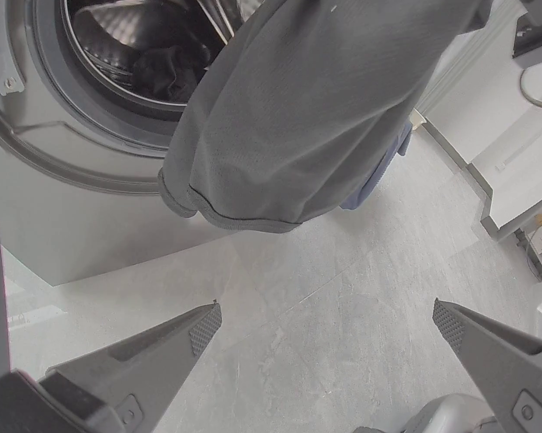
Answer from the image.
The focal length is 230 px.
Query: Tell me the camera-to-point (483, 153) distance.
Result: Somewhere near 163.2 cm.
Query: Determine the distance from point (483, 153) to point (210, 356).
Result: Best guess: 278.1 cm.
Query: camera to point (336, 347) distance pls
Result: I'd estimate 50.0 cm.
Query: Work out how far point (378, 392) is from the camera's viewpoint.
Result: Close to 45.4 cm.
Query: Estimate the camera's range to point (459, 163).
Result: The depth is 174.3 cm.
